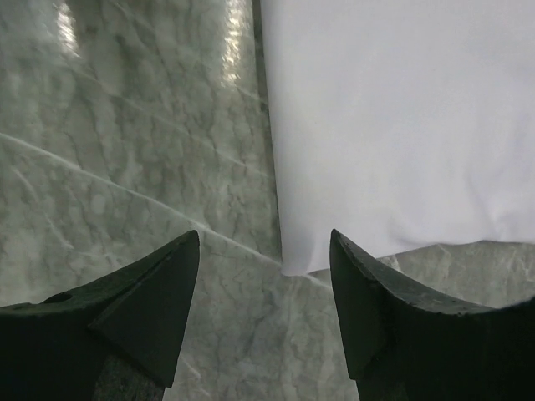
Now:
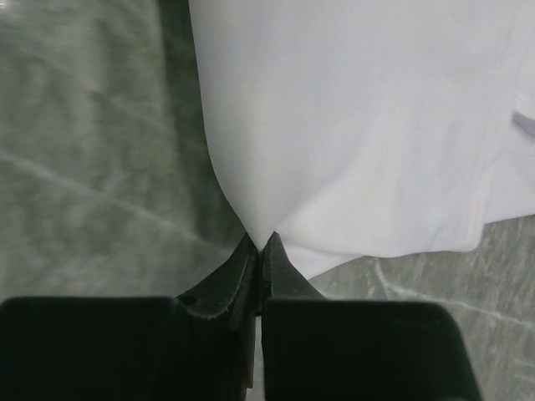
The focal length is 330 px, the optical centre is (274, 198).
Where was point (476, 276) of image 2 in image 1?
[518, 282]
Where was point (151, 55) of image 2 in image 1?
[161, 61]
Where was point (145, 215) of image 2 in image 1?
[158, 205]
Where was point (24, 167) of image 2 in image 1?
[57, 160]
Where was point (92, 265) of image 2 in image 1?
[112, 249]
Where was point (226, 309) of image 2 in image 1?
on the gripper
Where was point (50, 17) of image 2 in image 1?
[79, 36]
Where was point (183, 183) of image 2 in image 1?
[192, 175]
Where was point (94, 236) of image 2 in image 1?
[114, 222]
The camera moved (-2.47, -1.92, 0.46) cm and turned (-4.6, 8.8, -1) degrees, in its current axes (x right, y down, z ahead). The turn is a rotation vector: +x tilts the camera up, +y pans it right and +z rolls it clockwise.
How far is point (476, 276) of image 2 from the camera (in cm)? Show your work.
In image 1: (518, 282)
Lens distortion: small
Without the rotation = (518, 282) rotated by (4.6, -8.8, 1) degrees = (443, 251)
Parallax in x = 443 - 476 = -33 px
Pixels from centre = 443 - 274 = 169 px
Depth = (focal length * move right - pixels from centre * move ahead) / parallax = (330 * (-2.47) - 169 * 0.46) / (-33) = (-815.1 - 77.74) / (-33) = -892.84 / (-33) = 27.1 cm
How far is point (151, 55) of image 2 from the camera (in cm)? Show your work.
In image 1: (161, 61)
Lens distortion: small
Without the rotation = (161, 61) rotated by (4.6, -8.8, 1) degrees = (98, 15)
Parallax in x = 98 - 151 = -53 px
Pixels from centre = 98 - 274 = -176 px
Depth = (focal length * move right - pixels from centre * move ahead) / parallax = (330 * (-2.47) - (-176) * 0.46) / (-53) = (-815.1 - (-80.96)) / (-53) = -734.14 / (-53) = 13.9 cm
